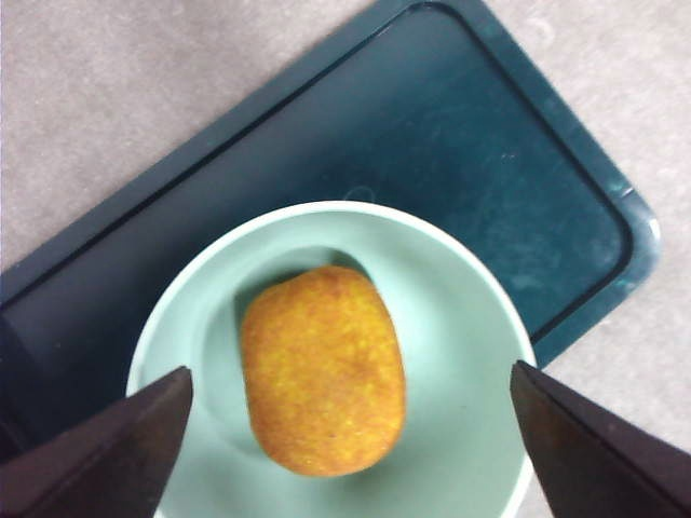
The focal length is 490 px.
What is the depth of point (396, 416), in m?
0.164
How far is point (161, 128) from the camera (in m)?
0.210
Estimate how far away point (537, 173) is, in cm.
21.2
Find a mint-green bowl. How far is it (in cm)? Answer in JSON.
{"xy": [457, 463], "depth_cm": 16.8}
